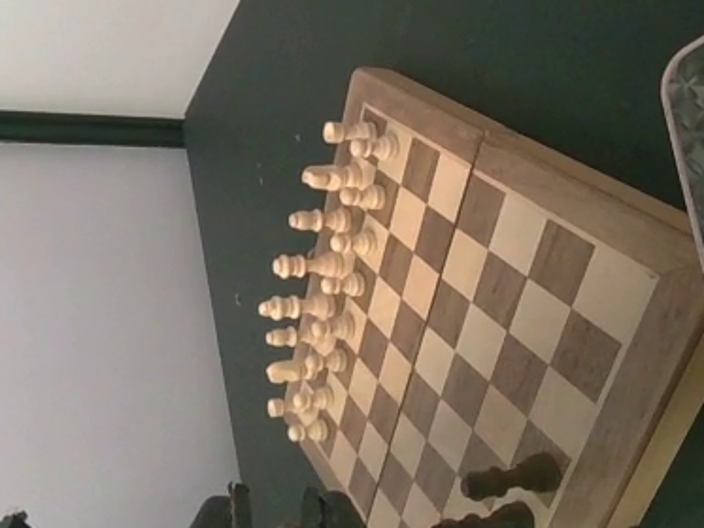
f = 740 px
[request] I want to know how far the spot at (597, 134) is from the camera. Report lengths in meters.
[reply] Approximately 0.357 m.
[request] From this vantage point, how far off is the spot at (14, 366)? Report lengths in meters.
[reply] It's roughly 0.774 m from the lens.
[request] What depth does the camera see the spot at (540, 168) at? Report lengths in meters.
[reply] It's about 0.354 m away.
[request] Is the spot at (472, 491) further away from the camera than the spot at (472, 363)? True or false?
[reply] false
